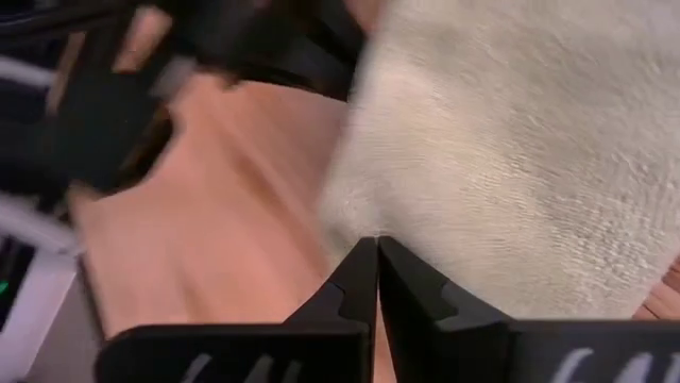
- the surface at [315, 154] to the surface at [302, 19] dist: 7.5 cm
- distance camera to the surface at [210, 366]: 3.6 cm
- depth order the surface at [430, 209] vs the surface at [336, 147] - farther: the surface at [336, 147]
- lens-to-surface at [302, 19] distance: 13.2 cm
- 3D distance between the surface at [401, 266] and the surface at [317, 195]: 11.0 cm
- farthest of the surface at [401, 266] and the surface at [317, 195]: the surface at [317, 195]
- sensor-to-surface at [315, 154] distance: 19.1 cm
